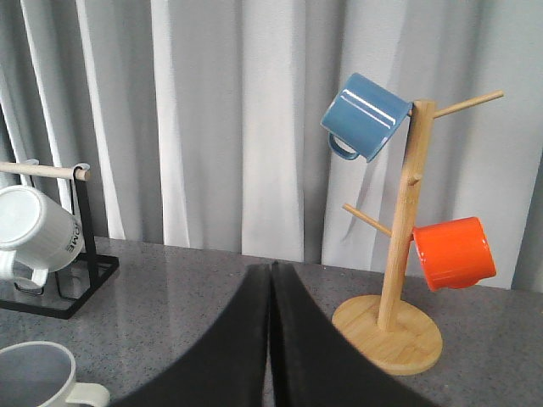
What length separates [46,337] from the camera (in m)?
0.500

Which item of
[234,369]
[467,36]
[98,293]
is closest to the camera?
[234,369]

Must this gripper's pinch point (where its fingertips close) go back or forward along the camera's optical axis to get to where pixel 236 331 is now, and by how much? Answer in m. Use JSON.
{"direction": "back", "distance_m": 0.038}

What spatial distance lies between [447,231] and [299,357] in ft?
1.386

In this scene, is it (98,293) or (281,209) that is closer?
(98,293)

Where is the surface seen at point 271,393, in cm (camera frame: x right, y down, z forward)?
(0.0, 3.8, 8.0)

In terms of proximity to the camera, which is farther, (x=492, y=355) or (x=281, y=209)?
(x=281, y=209)

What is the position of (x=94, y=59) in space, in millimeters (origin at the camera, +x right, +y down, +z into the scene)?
(-249, -191, 602)

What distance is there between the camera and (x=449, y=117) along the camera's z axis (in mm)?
571

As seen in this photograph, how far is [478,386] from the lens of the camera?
45.4cm

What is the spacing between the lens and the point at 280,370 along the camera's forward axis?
6.4 cm

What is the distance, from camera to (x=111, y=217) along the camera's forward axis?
0.723m

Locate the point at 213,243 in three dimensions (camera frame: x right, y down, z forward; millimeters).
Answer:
(-96, 87, 726)

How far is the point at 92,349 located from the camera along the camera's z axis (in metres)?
0.487

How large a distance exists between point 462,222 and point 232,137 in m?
0.351

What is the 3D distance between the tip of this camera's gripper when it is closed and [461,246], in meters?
0.377

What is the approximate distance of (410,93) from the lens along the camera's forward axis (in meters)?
0.551

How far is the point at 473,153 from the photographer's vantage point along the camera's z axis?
55.9 cm

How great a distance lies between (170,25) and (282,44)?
0.497 feet

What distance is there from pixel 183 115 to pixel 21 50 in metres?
0.275

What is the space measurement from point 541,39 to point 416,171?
0.233 meters

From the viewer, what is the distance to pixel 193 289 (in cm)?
60.1

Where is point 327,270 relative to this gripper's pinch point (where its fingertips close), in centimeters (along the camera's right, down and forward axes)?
(9.0, 8.8, 54.0)

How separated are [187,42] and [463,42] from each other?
0.362 metres

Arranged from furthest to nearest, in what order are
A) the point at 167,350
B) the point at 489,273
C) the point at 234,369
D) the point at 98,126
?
the point at 98,126 → the point at 167,350 → the point at 489,273 → the point at 234,369

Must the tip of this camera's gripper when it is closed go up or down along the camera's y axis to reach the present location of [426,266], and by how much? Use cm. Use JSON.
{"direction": "down", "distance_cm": 4.5}
